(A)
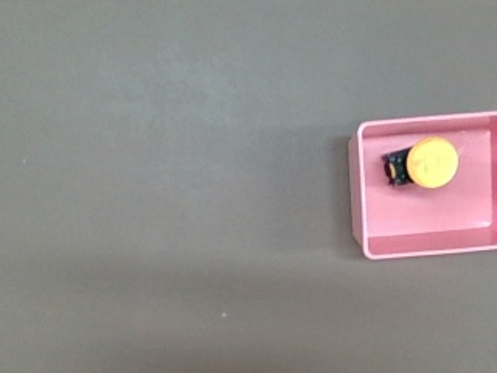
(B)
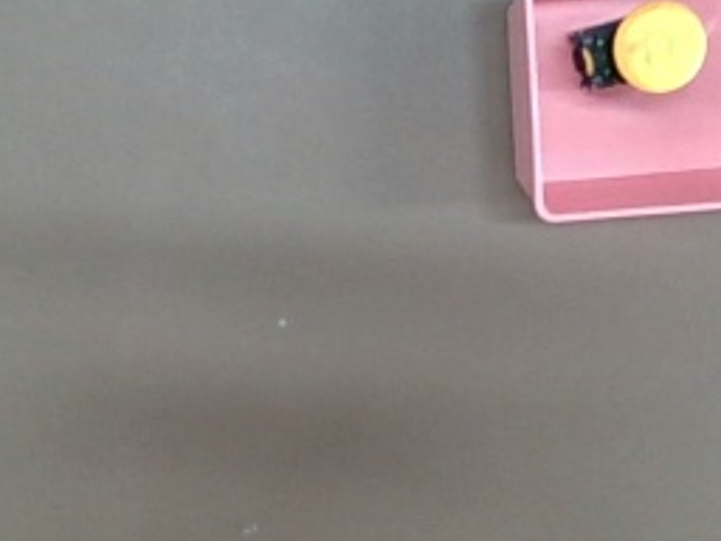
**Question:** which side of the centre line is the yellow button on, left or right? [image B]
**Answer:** right

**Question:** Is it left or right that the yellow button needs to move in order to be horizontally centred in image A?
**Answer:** left

